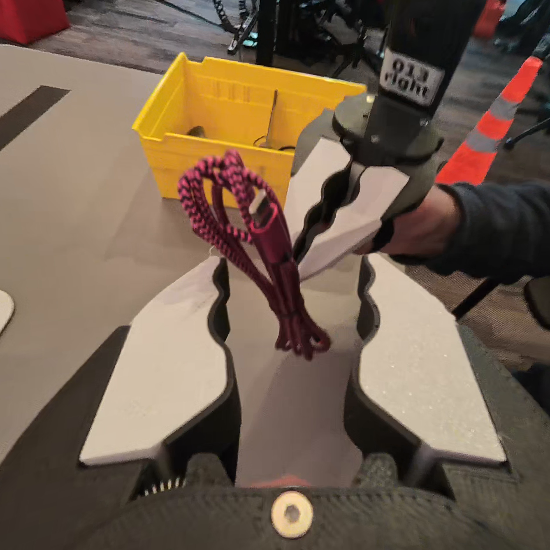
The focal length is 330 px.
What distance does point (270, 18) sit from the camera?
1.56 m

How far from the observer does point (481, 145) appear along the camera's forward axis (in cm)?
119.7

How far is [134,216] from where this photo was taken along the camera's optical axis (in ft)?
1.43

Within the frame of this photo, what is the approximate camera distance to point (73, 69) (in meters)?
0.64

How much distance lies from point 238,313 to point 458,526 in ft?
1.07

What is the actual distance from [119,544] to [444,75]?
249 millimetres

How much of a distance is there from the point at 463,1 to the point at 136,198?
1.332 feet

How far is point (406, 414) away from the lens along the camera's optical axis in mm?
64

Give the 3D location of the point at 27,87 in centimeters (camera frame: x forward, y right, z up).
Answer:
(58.9, -40.6, 30.9)

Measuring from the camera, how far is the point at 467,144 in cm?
123.9

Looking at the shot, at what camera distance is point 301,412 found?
12.02 inches

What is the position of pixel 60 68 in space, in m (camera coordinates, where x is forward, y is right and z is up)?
(0.642, -0.384, 0.373)

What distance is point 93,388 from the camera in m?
0.07

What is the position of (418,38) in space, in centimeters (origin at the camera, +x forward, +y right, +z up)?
(18.5, 8.2, 13.2)

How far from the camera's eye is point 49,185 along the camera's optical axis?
45.5cm
